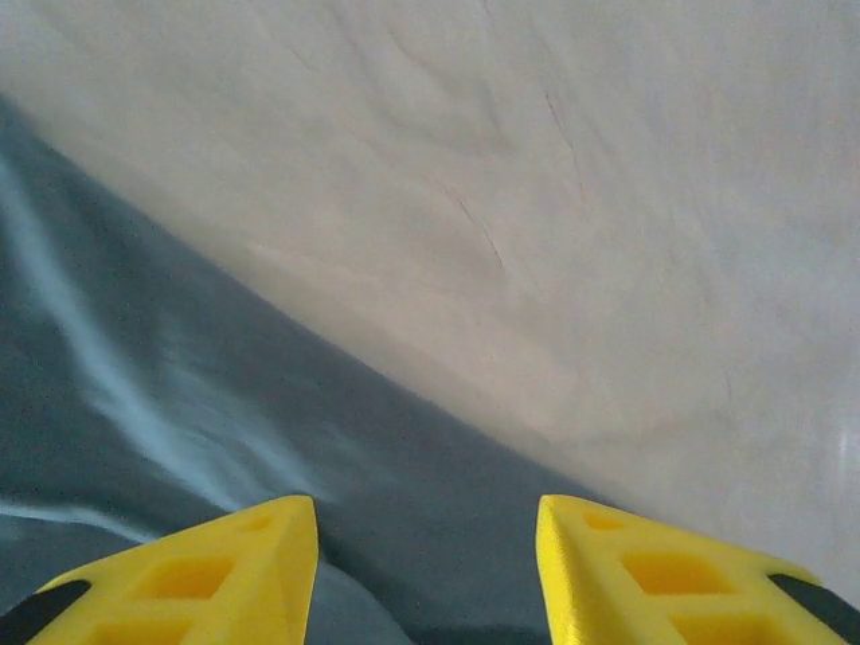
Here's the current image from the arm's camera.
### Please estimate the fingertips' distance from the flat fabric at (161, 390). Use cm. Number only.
13.3

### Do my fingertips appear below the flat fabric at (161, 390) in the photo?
yes

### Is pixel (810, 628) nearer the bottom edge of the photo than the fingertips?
yes

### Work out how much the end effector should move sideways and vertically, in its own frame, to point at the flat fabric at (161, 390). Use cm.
left by 9.3, down by 3.1

